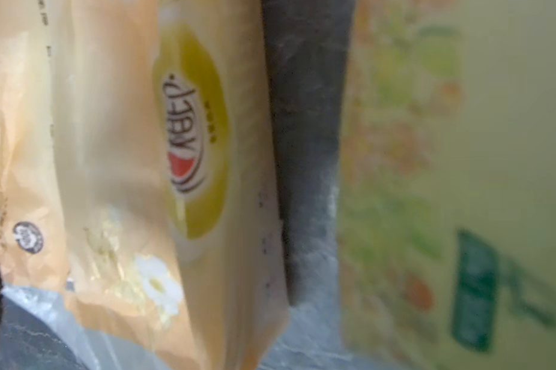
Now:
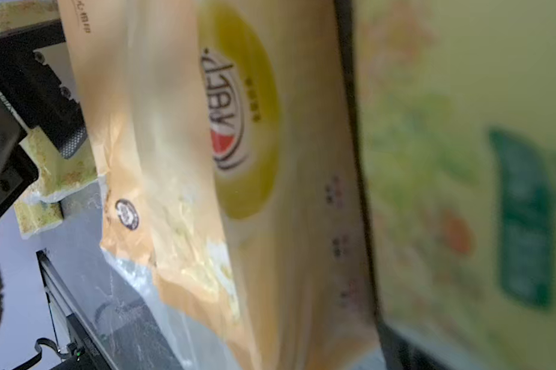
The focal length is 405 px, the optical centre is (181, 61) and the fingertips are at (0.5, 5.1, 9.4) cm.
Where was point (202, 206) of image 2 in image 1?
[132, 224]
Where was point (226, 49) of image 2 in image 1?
[188, 74]
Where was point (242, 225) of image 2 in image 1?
[198, 244]
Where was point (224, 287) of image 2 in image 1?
[152, 299]
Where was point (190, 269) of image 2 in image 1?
[114, 287]
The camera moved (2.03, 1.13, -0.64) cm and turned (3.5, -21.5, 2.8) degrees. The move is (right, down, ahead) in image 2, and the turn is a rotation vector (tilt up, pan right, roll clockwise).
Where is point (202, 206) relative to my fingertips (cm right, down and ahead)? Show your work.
Same point in image 1: (132, 224)
Lens distortion: small
Corrected for the turn = (132, 224) rotated by (-3.5, 21.5, -2.8) degrees = (297, 258)
Disparity in x = 297 - 202 = 95 px
Pixels from centre = 297 - 181 = 116 px
Depth = (focal length * move right - pixels from centre * move ahead) / disparity = (405 * 2.03 - 116 * (-0.64)) / 95 = (822.15 - (-74.24)) / 95 = 896.39 / 95 = 9.4 cm
Right of the camera ~ 0.5 cm
Down from the camera ~ 3.1 cm
Offset = (right, down, depth) - fingertips = (0.5, 3.1, 9.4) - (0.5, 5.1, 9.4) = (0.0, -2.0, 0.0) cm
Between the fingers? maybe
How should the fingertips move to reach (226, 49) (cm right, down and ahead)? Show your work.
Same point in image 1: (188, 74)
Lens distortion: small
Corrected for the turn = (188, 74) rotated by (-3.5, 21.5, -2.8) degrees = (350, 97)
Disparity in x = 350 - 226 = 124 px
Pixels from centre = 350 - 181 = 169 px
Depth = (focal length * move right - pixels from centre * move ahead) / disparity = (405 * 2.03 - 169 * (-0.64)) / 124 = (822.15 - (-108.16)) / 124 = 930.31 / 124 = 7.5 cm
Right of the camera = (x - centre x) * depth / focal length = (226 - 181) * 7.5 / 405 = 0.8 cm
Down from the camera = (y - centre y) * depth / focal length = (49 - 61) * 7.5 / 405 = -0.2 cm
Offset = (right, down, depth) - fingertips = (0.8, -0.2, 7.5) - (0.5, 5.1, 9.4) = (0.3, -5.3, -1.9) cm
Between the fingers? no
